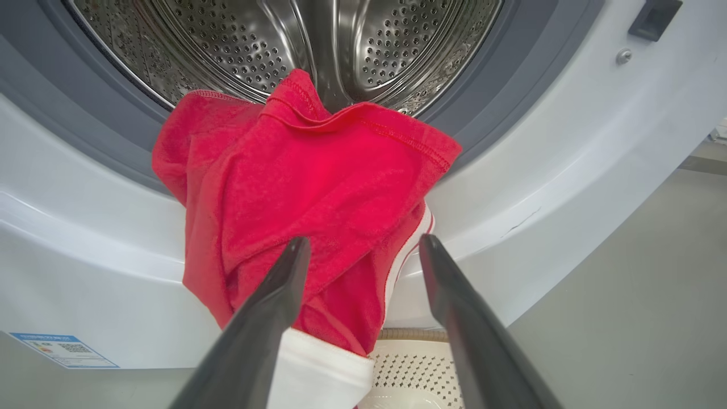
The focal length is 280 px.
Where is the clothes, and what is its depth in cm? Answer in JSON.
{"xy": [318, 187], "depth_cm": 18.0}
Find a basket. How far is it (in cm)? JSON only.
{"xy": [420, 370], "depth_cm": 37.4}
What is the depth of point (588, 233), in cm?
24.2
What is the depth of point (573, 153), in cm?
19.6
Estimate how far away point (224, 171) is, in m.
0.16
